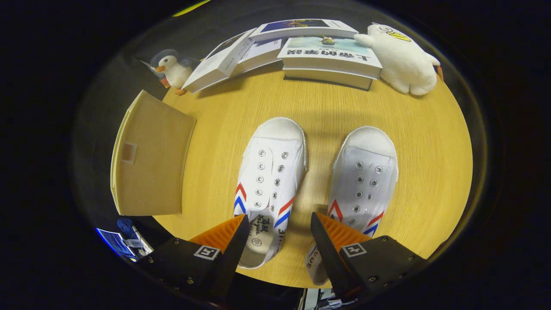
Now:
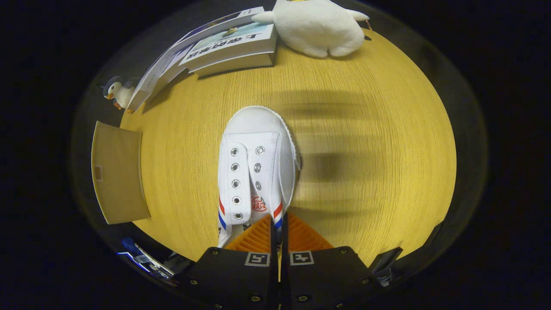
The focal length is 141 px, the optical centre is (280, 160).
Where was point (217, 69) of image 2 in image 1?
[314, 76]
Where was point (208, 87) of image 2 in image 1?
[301, 91]
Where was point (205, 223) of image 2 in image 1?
hidden
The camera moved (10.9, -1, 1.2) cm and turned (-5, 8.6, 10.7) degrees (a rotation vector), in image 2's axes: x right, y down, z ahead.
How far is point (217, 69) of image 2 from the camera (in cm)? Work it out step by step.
In image 1: (314, 76)
Lens distortion: too large to triangulate
Depth ≈ 18.3 cm
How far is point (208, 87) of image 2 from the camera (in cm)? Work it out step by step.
In image 1: (301, 91)
Lens distortion: too large to triangulate
Depth ≈ 20.5 cm
